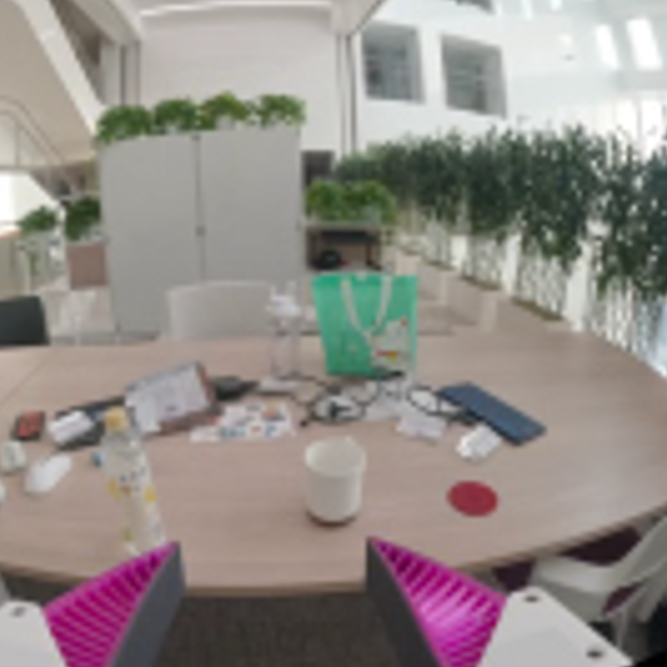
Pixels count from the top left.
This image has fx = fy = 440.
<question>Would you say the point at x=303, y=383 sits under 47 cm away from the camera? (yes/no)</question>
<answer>no</answer>
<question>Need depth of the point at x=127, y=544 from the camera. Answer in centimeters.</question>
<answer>Estimated at 52.8 cm.</answer>
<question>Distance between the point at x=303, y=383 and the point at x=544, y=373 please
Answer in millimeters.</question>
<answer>Around 713 mm, point to point.</answer>
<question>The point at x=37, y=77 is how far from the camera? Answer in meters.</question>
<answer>The camera is 4.727 m from the point at x=37, y=77.</answer>
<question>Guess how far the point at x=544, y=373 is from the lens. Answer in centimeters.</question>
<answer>Maybe 119.7 cm.</answer>
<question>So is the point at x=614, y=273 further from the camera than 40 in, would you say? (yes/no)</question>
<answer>yes</answer>
